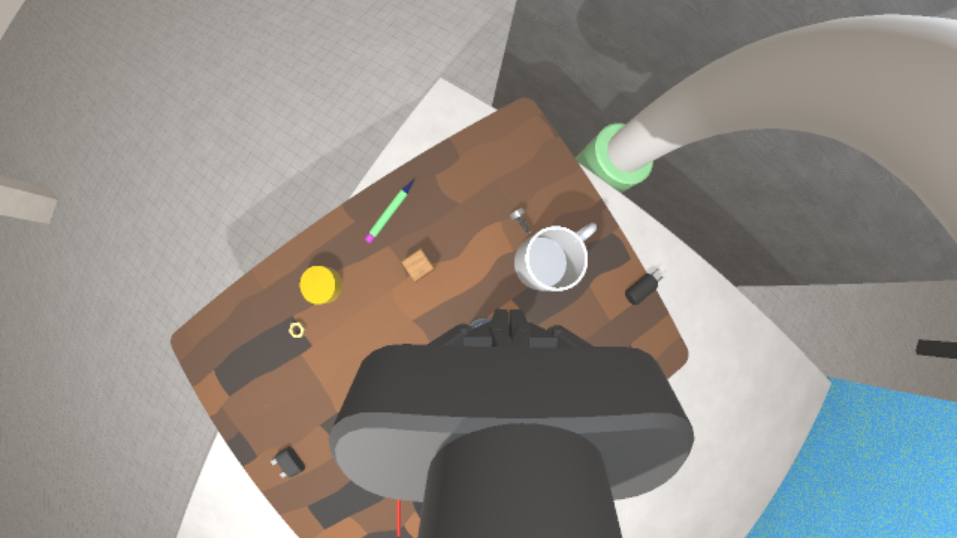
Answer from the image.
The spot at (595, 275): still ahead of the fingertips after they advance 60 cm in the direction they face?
Nope

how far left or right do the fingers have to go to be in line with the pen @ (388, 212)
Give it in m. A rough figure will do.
Left 0.14 m

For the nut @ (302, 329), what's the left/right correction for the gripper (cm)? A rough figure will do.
Left 25 cm

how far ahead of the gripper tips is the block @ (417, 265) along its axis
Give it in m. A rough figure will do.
Around 0.25 m

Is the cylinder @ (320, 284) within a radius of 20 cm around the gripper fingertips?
Nope

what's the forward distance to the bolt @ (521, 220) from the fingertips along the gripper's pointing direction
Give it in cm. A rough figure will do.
Around 30 cm

